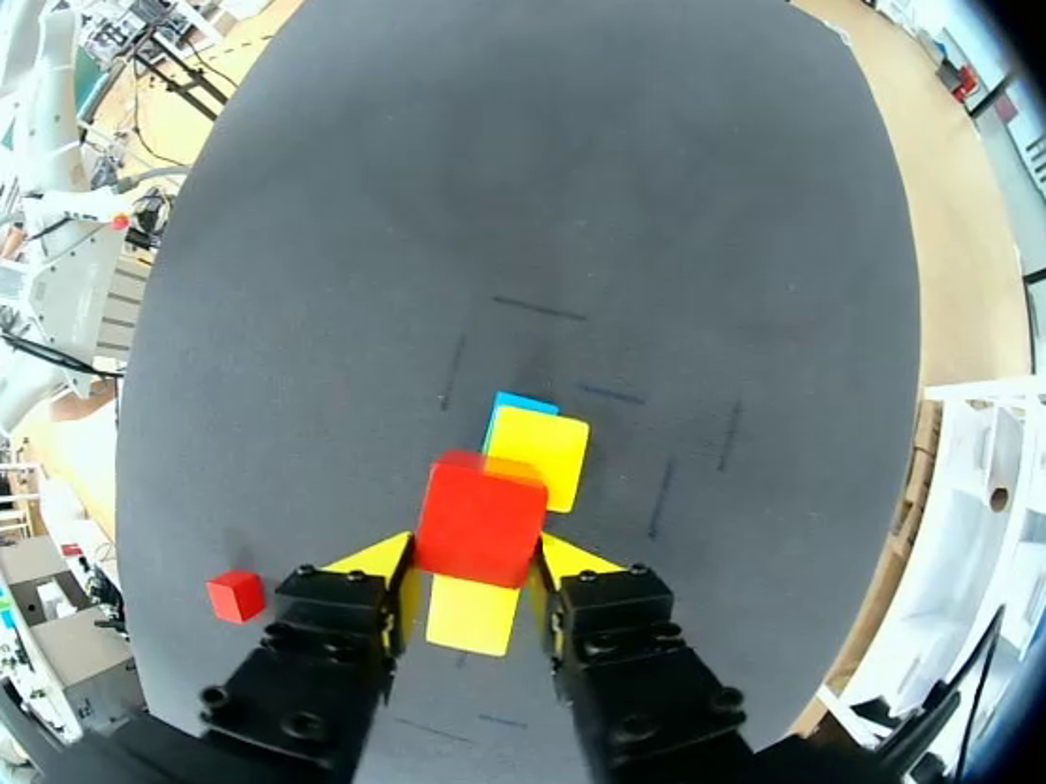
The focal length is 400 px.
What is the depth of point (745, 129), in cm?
19.5
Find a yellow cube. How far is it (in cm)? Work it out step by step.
Location: (547, 443)
Edge pixels: (489, 450), (581, 468)
Span in the image = sqrt((581 - 489)^2 + (468 - 450)^2) = 94 px
Actual span ≈ 3.0 cm
Distance from the camera = focal length * actual span / span in the image = 400 * 3.0 / 94 = 12.8 cm
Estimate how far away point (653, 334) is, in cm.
20.4
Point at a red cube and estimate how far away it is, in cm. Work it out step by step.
Location: (485, 502)
Edge pixels: (423, 506), (539, 530)
Span in the image = sqrt((539 - 423)^2 + (530 - 506)^2) = 118 px
Actual span ≈ 3.0 cm
Distance from the camera = focal length * actual span / span in the image = 400 * 3.0 / 118 = 10.2 cm
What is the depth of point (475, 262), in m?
0.222
